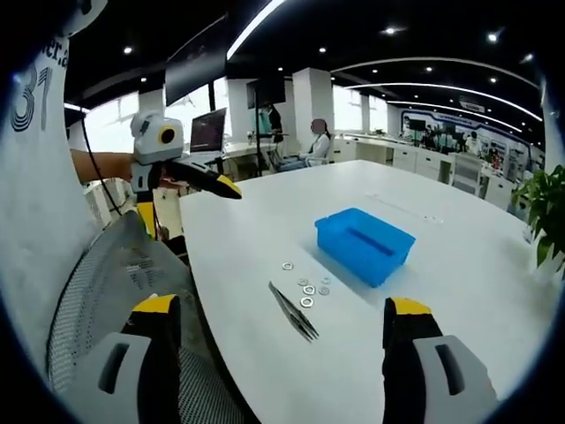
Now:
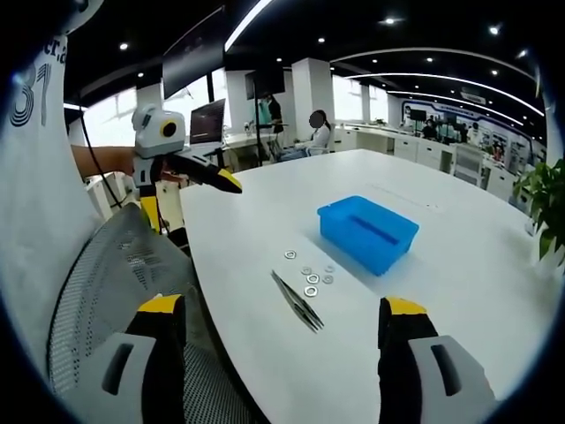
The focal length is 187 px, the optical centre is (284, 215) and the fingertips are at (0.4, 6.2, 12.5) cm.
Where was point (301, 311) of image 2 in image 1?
[297, 322]
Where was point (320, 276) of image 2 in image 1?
[316, 287]
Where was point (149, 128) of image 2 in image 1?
[148, 134]
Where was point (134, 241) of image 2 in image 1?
[131, 247]
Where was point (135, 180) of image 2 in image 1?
[133, 186]
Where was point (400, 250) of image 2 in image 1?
[396, 262]
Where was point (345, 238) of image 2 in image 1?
[342, 250]
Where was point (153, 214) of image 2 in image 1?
[149, 219]
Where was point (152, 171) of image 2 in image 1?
[150, 178]
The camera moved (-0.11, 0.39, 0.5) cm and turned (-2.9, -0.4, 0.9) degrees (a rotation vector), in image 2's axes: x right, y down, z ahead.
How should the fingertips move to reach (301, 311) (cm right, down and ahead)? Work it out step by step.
Match in image 1: (297, 322)
Lens distortion: too large to triangulate
Depth by eye ≈ 22.0 cm
Right of the camera ≈ 2.3 cm
Down from the camera ≈ 12.5 cm
Offset = (right, down, depth) - fingertips = (2.3, 12.5, 22.0) - (0.4, 6.2, 12.5) = (1.9, 6.3, 9.5) cm
Between the fingers? no
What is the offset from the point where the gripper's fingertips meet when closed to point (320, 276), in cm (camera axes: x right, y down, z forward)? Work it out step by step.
Match in image 1: (316, 287)
Lens distortion: small
With the camera's turn undone = (316, 287) rotated by (2.9, 0.4, -0.9) degrees = (318, 276)
Disparity in x = 318 - 320 = -2 px, too small to triangulate
Depth by eye ≈ 27.4 cm
Right of the camera ≈ 5.5 cm
Down from the camera ≈ 9.3 cm
Offset = (right, down, depth) - fingertips = (5.5, 9.3, 27.4) - (0.4, 6.2, 12.5) = (5.1, 3.1, 14.9) cm
Between the fingers? no
